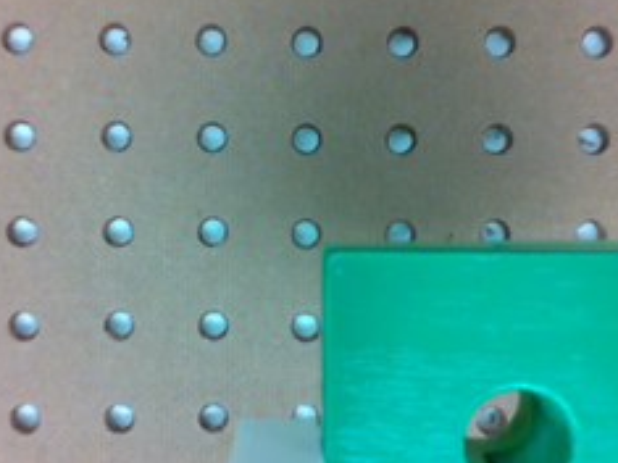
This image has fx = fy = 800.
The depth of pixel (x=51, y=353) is 0.22 meters.
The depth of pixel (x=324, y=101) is 0.21 meters.
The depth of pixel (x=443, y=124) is 0.21 meters.
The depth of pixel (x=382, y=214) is 0.22 meters.
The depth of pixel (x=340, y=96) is 0.21 meters.
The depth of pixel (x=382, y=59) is 0.21 meters.
